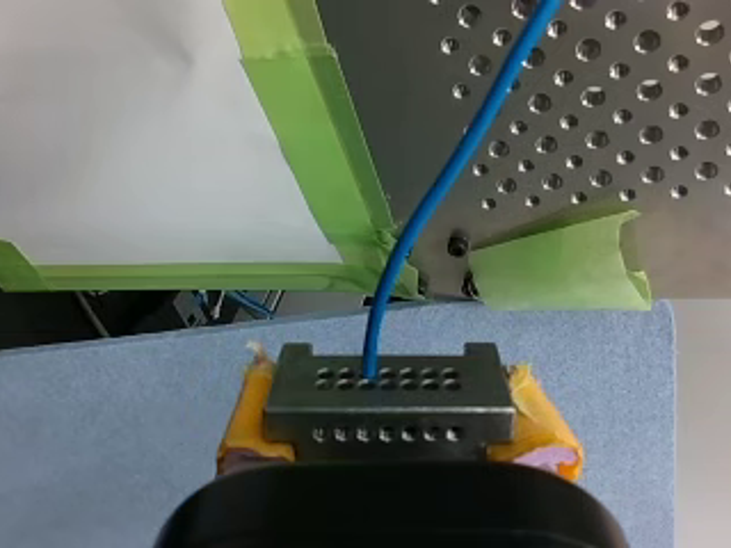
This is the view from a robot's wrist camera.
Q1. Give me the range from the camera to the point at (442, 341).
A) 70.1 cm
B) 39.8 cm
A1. B

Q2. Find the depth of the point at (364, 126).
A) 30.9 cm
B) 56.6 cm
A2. A

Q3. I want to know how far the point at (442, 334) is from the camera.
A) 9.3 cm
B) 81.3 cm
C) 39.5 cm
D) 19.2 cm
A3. C

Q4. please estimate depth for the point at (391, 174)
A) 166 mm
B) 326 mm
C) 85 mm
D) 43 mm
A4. B

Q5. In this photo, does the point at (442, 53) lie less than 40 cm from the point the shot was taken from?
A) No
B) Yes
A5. B

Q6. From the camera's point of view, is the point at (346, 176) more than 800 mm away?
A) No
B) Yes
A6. A

